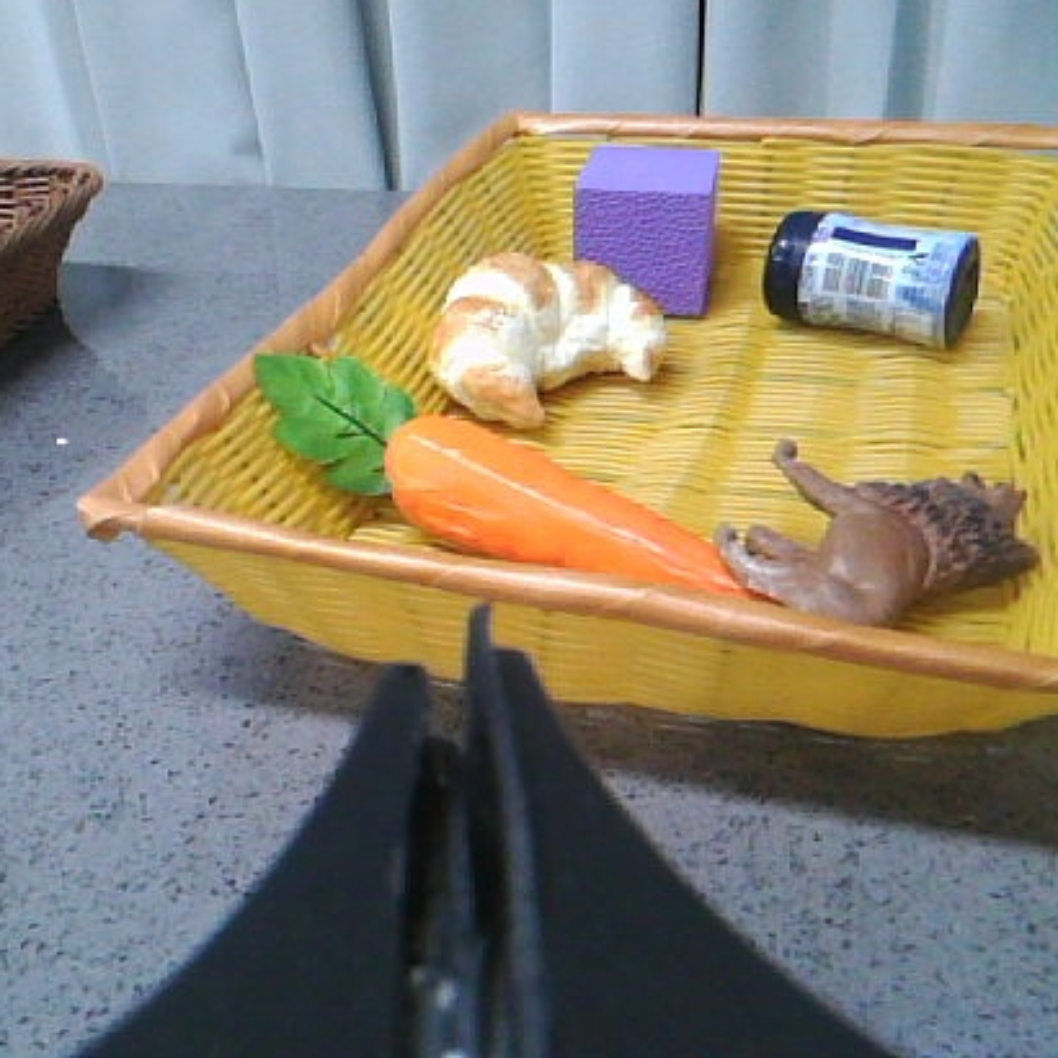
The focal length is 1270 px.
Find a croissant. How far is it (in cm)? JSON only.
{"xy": [530, 323], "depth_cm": 51.2}
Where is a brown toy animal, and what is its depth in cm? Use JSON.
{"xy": [901, 543], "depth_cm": 36.8}
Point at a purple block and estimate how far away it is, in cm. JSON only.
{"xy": [643, 199], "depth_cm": 55.5}
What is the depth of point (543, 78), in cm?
77.0
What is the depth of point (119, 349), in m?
0.624
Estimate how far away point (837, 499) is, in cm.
39.1
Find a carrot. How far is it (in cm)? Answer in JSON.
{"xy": [473, 489], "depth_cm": 41.0}
